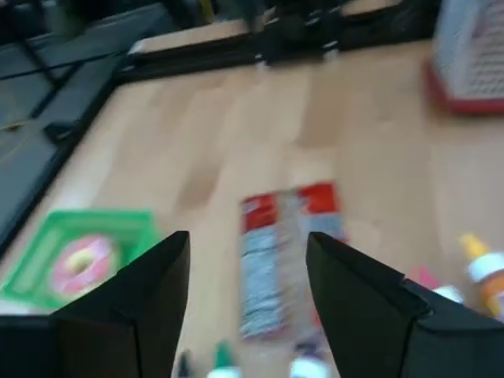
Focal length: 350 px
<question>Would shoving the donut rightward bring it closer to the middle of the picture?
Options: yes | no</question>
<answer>yes</answer>
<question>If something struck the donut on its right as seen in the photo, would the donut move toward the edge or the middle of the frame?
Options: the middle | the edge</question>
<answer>the edge</answer>
